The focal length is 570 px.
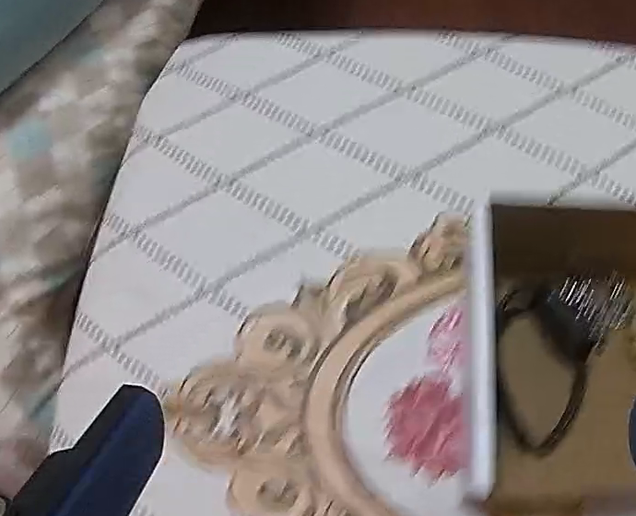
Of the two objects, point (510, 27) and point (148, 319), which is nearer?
point (148, 319)

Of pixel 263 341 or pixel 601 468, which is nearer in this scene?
pixel 601 468

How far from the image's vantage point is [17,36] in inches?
12.52

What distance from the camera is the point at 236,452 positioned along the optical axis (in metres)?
0.255

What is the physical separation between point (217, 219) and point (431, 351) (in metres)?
0.138

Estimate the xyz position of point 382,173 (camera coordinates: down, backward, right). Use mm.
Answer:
(-48, -315, 36)

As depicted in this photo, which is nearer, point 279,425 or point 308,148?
point 279,425

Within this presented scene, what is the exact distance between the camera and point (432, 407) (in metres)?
0.254

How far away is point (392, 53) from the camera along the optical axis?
0.358 meters

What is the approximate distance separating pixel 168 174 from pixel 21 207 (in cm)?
10.0

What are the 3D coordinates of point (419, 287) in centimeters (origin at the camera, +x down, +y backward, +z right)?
(1.5, -28.2, 5.1)

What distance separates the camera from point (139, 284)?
0.990 feet

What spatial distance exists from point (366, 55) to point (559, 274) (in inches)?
7.66

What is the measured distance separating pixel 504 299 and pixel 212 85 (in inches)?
9.20

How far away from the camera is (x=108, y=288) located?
11.91 inches

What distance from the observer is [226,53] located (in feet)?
1.235

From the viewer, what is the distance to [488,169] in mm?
308

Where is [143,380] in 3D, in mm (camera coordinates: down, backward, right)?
(63, -276, -90)

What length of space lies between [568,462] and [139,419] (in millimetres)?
207

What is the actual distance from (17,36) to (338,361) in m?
0.292

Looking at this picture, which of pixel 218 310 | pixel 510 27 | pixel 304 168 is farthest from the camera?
pixel 510 27

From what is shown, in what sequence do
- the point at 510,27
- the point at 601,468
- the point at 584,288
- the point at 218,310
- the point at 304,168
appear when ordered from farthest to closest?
1. the point at 510,27
2. the point at 304,168
3. the point at 218,310
4. the point at 584,288
5. the point at 601,468

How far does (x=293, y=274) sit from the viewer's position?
29.4 cm
